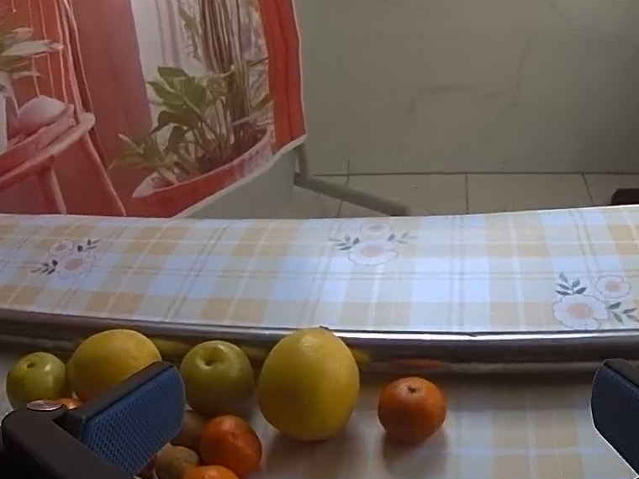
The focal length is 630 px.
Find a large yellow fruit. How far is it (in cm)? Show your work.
Pixel: (308, 382)
Opposite edges: (284, 435), (334, 334)
Size in pixels = sqrt((334 - 284)**2 + (435 - 334)**2) = 113 px
Actual size ~ 6.3 cm
Depth = focal length * actual size / size in pixels = 630 * 6.3 / 113 = 35.1 cm
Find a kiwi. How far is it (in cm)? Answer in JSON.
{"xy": [178, 462], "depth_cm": 31.2}
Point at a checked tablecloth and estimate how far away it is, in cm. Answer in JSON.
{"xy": [501, 252], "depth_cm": 49.5}
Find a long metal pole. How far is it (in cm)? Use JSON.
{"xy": [501, 352], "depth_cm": 36.8}
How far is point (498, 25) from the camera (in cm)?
137.0
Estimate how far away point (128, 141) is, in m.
1.01
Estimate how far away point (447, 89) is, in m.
1.46
